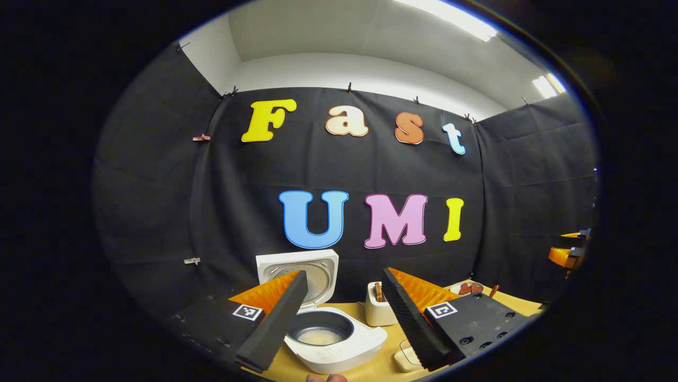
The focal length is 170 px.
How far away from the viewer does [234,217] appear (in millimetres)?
734

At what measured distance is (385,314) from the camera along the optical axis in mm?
448

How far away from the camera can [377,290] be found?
0.535 meters

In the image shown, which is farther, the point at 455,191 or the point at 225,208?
the point at 455,191

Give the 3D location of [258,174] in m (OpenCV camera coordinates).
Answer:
(-0.411, -0.110, 0.781)

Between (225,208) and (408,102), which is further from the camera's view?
(408,102)

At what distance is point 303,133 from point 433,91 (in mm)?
1258

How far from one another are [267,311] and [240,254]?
2.754 feet

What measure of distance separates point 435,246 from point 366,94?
116.1cm

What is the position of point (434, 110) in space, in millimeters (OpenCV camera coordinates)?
(710, -714, 992)

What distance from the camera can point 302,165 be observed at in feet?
2.687

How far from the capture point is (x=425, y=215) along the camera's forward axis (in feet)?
2.828

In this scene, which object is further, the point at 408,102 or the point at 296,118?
the point at 408,102

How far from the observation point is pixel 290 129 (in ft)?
2.728

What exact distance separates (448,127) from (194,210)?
1698 millimetres

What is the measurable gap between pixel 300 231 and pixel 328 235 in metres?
0.136

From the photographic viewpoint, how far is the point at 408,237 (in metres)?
0.834

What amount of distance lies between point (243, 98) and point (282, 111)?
1.119 ft

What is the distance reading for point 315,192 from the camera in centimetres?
81.2

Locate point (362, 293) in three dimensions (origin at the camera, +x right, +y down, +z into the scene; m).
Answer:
(0.123, 0.609, 0.767)

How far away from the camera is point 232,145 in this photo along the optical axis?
2.538ft
